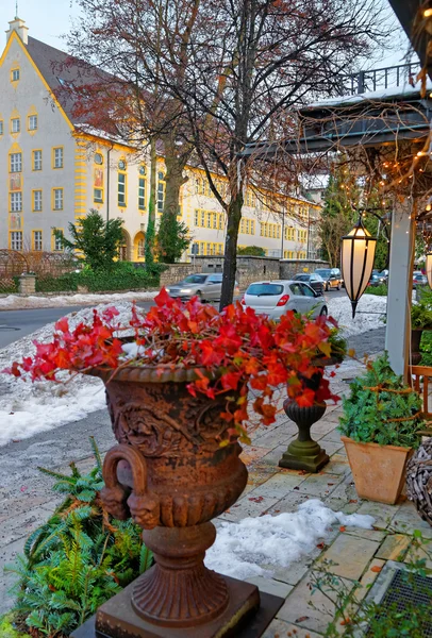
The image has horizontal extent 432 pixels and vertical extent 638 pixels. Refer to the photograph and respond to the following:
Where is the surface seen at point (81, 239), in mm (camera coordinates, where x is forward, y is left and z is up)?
(25844, 6712, 3953)

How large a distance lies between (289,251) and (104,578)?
56488 mm

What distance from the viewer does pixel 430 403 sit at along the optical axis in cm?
621

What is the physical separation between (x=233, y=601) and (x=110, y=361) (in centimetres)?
111

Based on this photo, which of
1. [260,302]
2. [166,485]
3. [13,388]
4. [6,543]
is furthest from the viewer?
[260,302]

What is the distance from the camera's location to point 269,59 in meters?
9.57

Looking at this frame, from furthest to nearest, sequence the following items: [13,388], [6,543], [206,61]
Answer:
1. [206,61]
2. [13,388]
3. [6,543]

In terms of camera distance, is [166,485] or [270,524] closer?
[166,485]

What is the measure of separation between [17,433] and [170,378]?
448 centimetres

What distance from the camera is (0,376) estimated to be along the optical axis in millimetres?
8266

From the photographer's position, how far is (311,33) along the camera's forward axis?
9273 mm

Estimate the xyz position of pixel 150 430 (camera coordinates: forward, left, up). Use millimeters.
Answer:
(1813, 229, -389)

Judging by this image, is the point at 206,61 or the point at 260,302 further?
the point at 260,302

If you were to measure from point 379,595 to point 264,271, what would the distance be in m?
34.1

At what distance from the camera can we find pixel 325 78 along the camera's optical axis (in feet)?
30.2

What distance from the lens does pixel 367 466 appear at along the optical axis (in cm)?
362

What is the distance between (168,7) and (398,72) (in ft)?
25.0

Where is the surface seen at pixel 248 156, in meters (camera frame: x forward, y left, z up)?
(4.70, -0.29, 1.47)

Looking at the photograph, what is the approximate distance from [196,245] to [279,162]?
125 ft

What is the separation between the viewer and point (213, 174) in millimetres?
10047

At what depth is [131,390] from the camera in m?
1.83

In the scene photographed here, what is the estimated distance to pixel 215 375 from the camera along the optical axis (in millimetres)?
1728
